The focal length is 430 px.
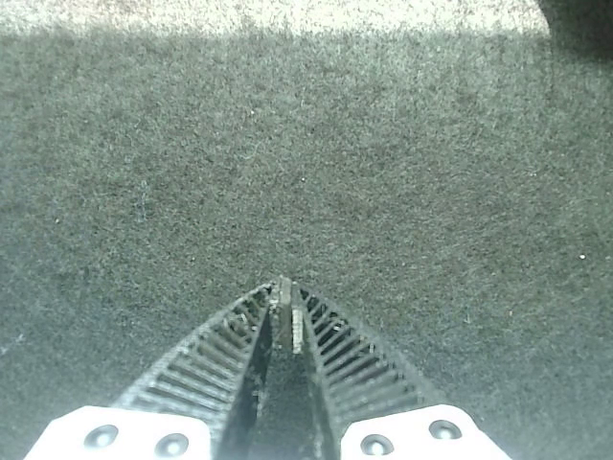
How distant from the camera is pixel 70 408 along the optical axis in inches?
5.94

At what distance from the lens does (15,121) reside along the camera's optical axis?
0.552 ft

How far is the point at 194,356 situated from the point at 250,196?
65mm

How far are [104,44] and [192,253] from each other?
0.289 ft

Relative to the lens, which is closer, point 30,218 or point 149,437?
point 149,437

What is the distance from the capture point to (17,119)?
168 millimetres

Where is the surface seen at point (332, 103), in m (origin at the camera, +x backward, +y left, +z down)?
(-0.153, -0.011, -0.042)

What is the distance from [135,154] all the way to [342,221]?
0.079 metres

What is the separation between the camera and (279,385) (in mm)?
138

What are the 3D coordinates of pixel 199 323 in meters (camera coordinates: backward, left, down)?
(-0.150, 0.035, 0.034)

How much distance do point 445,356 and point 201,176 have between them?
0.102 m

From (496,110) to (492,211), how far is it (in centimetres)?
3.4

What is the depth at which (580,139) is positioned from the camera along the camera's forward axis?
0.141m

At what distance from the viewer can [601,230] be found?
5.40 inches

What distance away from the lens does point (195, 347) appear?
105mm

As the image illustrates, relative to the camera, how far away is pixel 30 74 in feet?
0.556

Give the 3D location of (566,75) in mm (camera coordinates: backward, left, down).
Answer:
(-144, -87, -49)

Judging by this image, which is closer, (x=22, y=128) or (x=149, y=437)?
(x=149, y=437)

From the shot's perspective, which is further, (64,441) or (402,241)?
(402,241)

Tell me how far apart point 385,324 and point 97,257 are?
0.104m

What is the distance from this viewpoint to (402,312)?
0.142 meters
